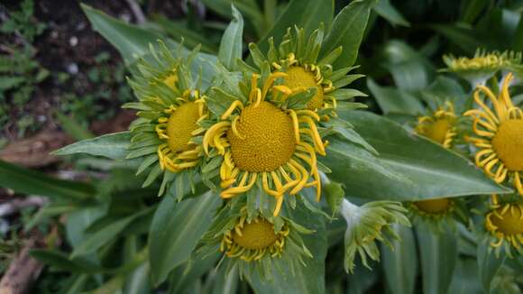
Can you measure the green leaf at 401,165 to the cluster of flower heads at 249,144?
Answer:
about 0.093 m
how far away is the yellow flower head at 165,116 from the flower center disc at 262,138
Answer:
about 0.042 m
Using depth, how far is the surface at 270,95 from the surface at 519,215?
Answer:
about 0.126 m
In this picture, how far from the camera is the yellow flower head at 165,116?
Answer:
about 0.232 m
Depth estimate for the cluster of flower heads at 249,144, please.
Answer:
about 0.214 m
Which is nearer in depth, the green leaf at 401,165 or the flower center disc at 262,138?
Answer:
the flower center disc
